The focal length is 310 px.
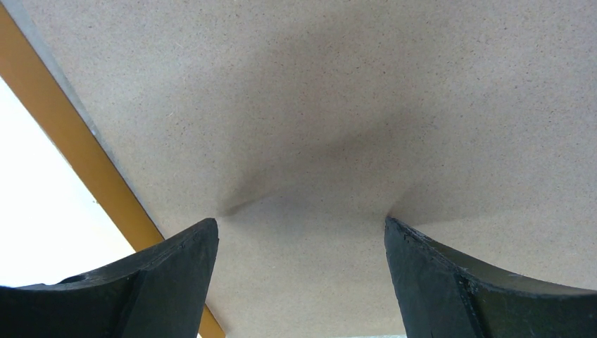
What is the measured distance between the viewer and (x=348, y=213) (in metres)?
0.144

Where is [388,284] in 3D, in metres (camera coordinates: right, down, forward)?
(0.046, 0.061, 0.167)

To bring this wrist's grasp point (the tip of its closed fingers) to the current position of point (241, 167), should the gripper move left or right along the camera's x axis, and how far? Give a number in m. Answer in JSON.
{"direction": "left", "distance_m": 0.026}

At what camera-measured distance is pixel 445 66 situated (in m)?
0.107

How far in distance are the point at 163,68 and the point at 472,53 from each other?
0.113m

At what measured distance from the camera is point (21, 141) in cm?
14.3

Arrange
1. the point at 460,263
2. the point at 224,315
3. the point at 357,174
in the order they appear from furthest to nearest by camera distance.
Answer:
the point at 224,315 → the point at 357,174 → the point at 460,263

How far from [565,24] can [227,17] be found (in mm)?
111

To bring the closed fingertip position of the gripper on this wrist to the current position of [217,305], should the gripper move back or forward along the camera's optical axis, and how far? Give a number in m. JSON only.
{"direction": "forward", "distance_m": 0.046}

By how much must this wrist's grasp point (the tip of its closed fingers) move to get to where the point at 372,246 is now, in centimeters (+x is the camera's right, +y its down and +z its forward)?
(3.6, 1.0, 0.5)

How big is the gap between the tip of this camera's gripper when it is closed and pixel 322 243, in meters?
0.017

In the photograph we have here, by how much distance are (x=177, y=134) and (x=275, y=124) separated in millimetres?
44

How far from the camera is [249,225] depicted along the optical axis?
15.5 centimetres

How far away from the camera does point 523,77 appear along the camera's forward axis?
106mm

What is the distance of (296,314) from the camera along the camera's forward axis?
191 mm

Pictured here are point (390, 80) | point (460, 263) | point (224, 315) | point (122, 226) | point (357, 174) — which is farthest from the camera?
point (224, 315)

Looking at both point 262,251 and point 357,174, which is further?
point 262,251

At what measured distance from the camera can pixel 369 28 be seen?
0.102 m

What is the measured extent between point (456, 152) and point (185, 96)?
0.112 metres

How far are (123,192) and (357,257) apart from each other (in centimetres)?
12.3

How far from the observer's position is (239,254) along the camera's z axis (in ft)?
0.550

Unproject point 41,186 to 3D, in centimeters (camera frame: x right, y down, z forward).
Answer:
(-13.6, 0.7, 15.6)

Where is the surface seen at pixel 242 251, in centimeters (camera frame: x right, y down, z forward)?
(-3.4, 4.3, 16.6)

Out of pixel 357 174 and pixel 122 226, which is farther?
pixel 122 226

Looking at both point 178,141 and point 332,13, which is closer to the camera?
point 332,13

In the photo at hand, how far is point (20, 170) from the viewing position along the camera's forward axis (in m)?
0.153

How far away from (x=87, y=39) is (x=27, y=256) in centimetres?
15.6
